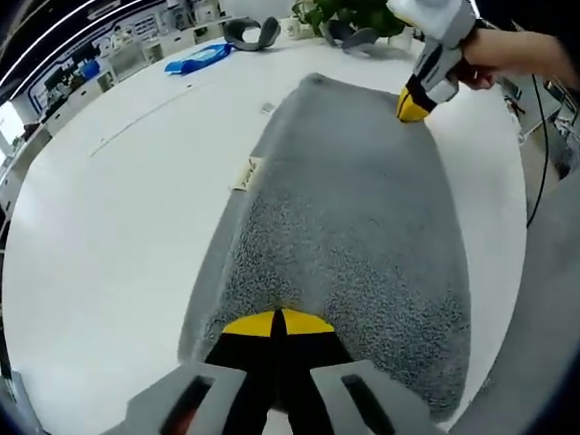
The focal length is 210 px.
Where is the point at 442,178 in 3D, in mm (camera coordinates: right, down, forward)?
(152, -38, 170)

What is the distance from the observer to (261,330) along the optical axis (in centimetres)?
8.6

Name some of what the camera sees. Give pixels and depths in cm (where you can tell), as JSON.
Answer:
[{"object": "white table", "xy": [103, 231]}, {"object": "grey towel", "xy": [354, 222], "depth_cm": 14.4}, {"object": "small label", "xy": [245, 174], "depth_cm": 18.1}]

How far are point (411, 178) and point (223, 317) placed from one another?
0.598ft

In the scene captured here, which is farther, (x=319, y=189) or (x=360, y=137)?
(x=360, y=137)

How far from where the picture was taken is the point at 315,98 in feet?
0.773

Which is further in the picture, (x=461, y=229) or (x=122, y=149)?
(x=122, y=149)

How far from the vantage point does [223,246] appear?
0.143 meters

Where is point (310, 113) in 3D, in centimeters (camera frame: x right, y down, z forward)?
(2.3, -11.5, 21.5)

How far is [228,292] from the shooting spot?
121 mm

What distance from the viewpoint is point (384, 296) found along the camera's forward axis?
0.117 meters

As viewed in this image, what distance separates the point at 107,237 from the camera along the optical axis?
156 millimetres

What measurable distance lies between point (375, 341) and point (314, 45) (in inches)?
26.69

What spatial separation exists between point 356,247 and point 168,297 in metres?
0.138

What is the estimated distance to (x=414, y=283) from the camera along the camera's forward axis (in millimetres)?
119

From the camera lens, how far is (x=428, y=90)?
6.00 inches

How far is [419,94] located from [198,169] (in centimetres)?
25.0

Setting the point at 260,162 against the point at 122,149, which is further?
the point at 122,149
